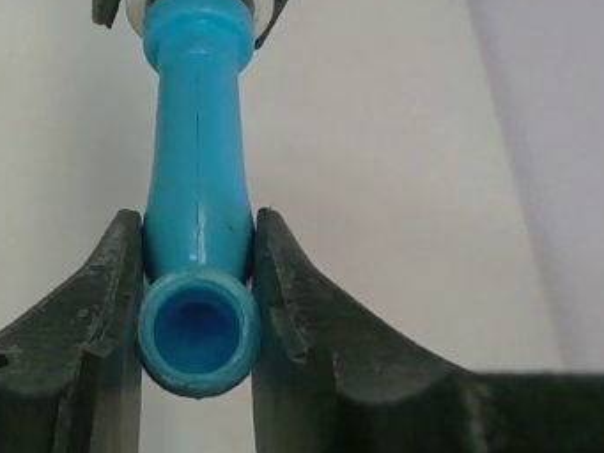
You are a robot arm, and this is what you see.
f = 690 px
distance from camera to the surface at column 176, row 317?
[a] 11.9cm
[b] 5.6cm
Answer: [a] 11.9cm
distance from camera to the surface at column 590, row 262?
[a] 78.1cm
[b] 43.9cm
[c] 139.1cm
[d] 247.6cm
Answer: [a] 78.1cm
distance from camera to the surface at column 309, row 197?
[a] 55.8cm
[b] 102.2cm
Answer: [a] 55.8cm
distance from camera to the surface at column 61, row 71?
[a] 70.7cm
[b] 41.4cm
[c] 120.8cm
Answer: [b] 41.4cm
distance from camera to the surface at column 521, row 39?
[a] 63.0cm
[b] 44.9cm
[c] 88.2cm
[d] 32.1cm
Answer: [c] 88.2cm
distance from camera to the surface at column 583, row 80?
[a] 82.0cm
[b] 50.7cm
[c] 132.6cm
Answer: [a] 82.0cm
